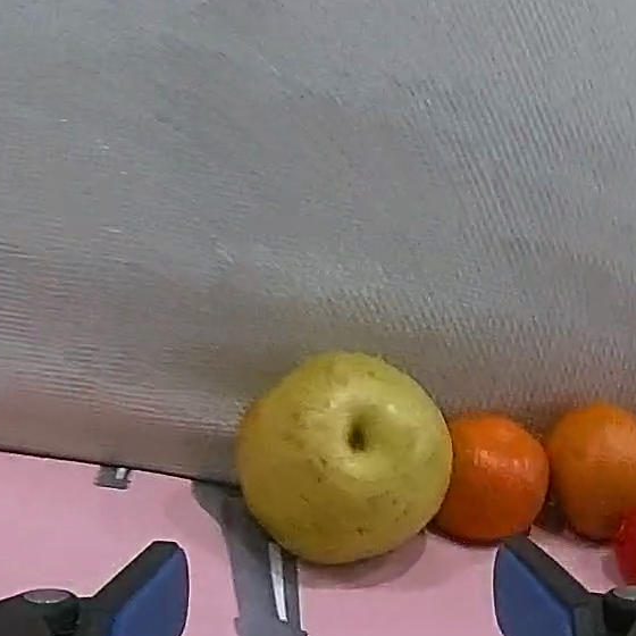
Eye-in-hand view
Q: To grasp the yellow fruit at (345, 451), what opening width is needed?
A: 5.8 centimeters.
Q: Along the viewing direction, how far away is the yellow fruit at (345, 451)?
A: 22.3 centimeters.
